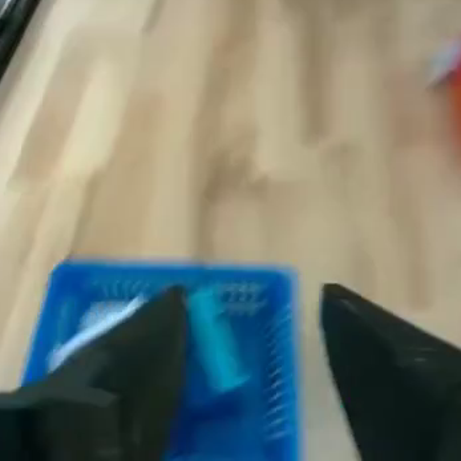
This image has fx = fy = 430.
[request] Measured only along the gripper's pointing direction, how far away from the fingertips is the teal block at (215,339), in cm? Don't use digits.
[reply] twelve centimetres
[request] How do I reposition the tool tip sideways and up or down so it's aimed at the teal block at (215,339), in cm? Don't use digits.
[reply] one centimetre to the left, nine centimetres down
